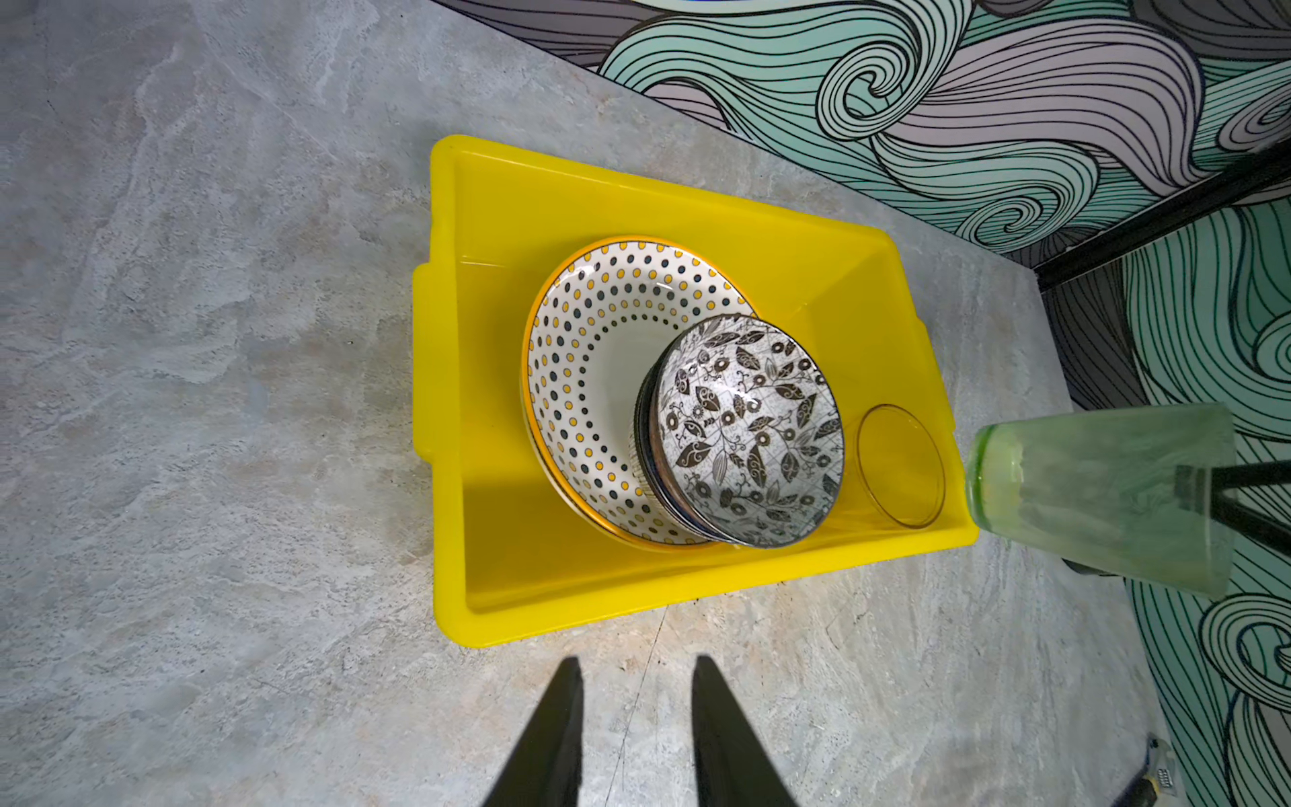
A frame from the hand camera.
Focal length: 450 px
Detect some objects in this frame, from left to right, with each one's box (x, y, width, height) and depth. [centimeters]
- yellow plastic bin: [413, 136, 565, 511], 20.4 cm
- white polka dot plate: [522, 237, 234, 309], 32.1 cm
- floral patterned bowl: [634, 315, 211, 233], 28.7 cm

